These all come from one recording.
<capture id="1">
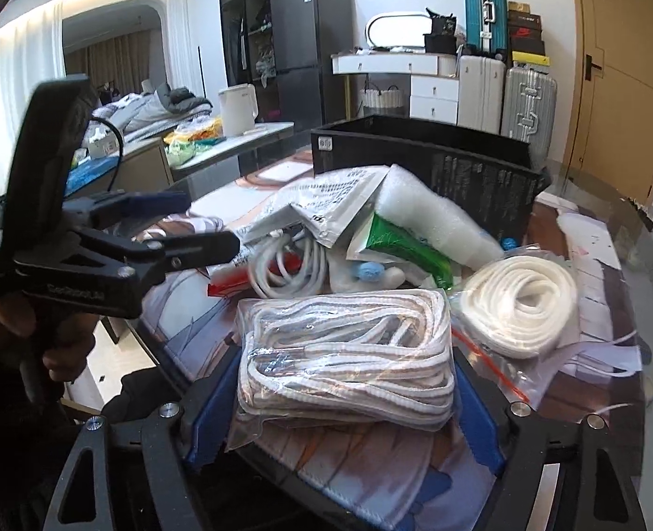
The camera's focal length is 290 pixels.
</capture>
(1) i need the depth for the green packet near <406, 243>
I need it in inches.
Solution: Around 5.9in.
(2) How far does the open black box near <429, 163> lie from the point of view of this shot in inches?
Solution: Around 7.0in.
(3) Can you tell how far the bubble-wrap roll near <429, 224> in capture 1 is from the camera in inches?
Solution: Around 6.1in.
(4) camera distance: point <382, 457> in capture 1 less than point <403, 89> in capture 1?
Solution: Yes.
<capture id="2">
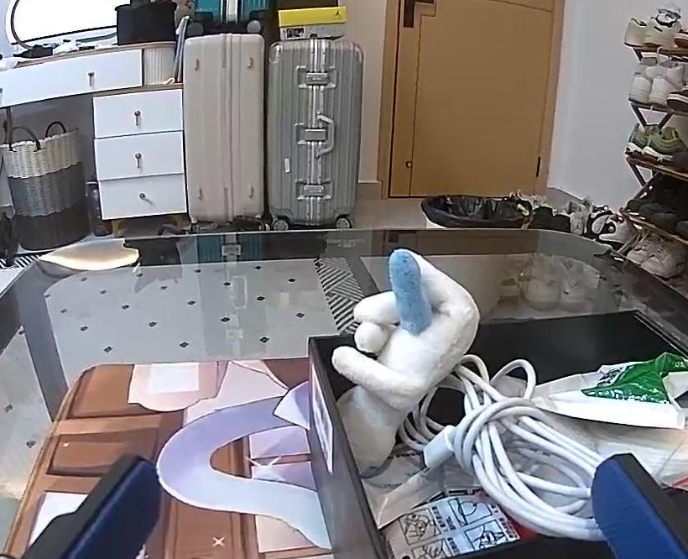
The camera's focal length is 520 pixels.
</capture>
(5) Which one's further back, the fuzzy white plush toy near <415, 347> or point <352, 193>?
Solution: Point <352, 193>.
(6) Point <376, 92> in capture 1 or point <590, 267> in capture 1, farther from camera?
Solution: Point <376, 92> in capture 1.
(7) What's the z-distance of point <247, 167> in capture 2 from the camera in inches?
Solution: Around 73.5in.
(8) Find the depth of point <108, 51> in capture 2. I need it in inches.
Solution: Around 63.1in.
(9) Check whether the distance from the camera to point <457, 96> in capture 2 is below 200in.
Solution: Yes.
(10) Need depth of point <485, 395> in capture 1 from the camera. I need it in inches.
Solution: Around 2.8in.
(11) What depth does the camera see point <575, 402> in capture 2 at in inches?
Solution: Around 6.7in.
